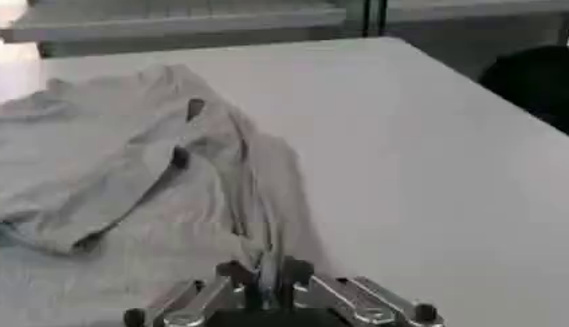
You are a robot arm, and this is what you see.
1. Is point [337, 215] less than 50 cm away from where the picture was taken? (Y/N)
Y
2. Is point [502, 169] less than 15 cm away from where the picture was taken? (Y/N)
N
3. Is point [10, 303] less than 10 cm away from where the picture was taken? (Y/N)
N
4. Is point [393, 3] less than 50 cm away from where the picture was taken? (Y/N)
N
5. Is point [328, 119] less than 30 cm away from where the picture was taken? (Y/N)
N
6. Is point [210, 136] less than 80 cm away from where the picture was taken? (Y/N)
Y
